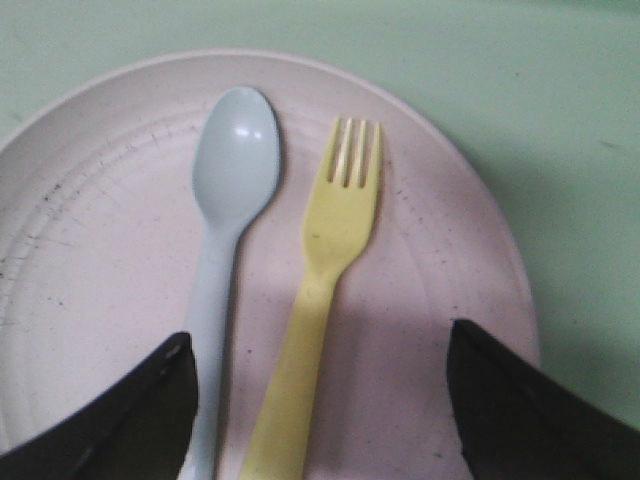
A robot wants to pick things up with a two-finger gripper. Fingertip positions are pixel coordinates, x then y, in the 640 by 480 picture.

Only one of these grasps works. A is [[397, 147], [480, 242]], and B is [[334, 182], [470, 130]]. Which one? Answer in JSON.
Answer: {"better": "B", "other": "too_narrow"}

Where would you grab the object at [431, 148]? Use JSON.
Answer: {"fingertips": [[368, 216], [463, 124]]}

